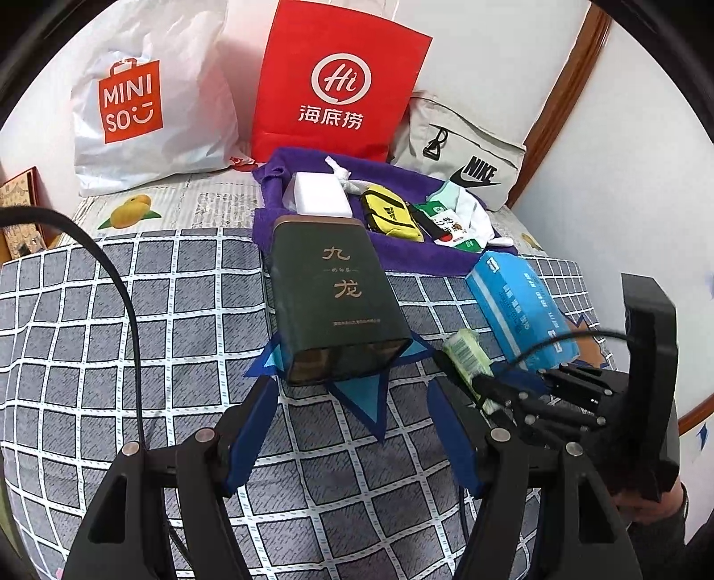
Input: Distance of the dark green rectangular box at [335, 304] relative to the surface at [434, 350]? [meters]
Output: 0.127 m
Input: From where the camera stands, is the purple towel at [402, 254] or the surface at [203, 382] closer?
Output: The surface at [203, 382]
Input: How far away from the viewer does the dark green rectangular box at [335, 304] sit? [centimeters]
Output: 16.9 cm
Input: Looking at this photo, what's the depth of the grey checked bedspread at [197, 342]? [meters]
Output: 0.183 m
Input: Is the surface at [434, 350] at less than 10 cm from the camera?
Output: No
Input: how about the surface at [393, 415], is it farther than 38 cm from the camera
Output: No
